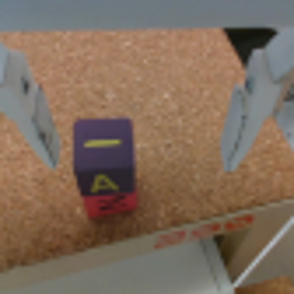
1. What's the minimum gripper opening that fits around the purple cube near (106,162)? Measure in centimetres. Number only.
3.2
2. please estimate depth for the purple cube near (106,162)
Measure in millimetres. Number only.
201
